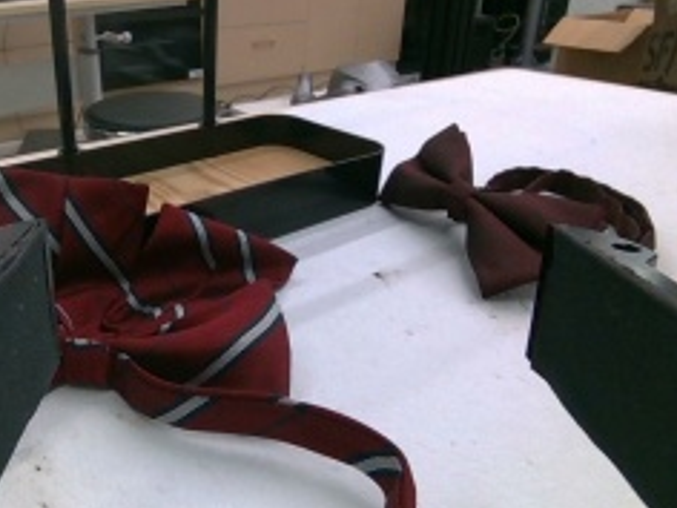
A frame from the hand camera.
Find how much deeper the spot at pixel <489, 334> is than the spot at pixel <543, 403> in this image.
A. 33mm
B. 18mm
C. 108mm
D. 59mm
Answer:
A
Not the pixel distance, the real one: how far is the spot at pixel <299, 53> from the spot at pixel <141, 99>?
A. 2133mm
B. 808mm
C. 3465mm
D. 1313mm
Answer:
A
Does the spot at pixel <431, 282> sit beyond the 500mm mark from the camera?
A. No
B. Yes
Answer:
A
